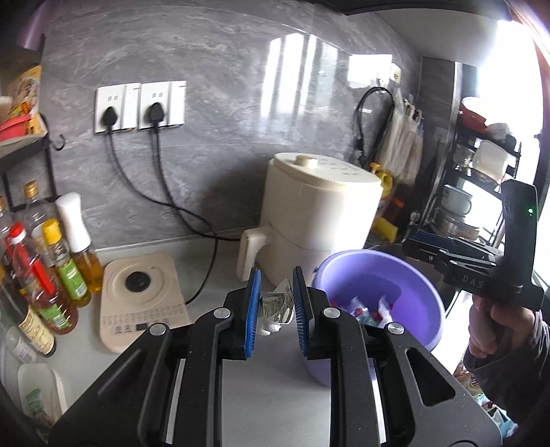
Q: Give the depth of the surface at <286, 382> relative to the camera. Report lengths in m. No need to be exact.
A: About 0.25 metres.
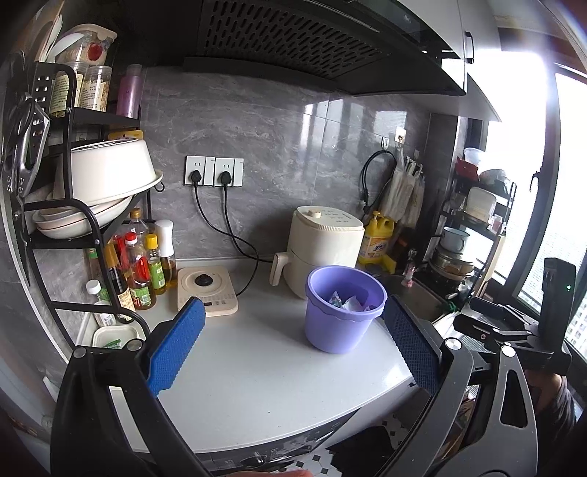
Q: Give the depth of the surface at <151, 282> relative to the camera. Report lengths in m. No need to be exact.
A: About 0.53 metres.
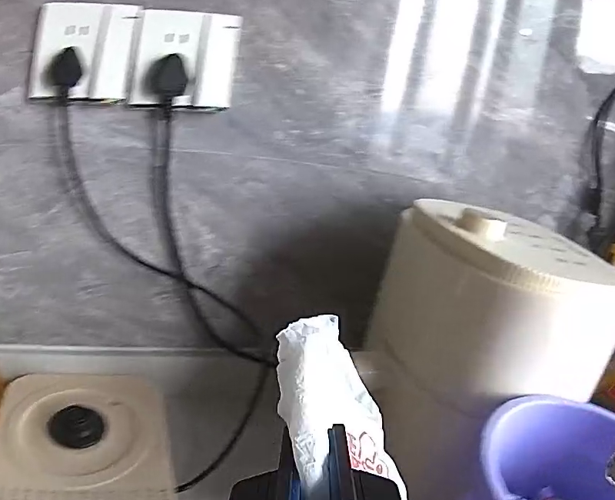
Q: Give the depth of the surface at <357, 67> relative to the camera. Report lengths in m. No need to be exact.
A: About 0.43 metres.
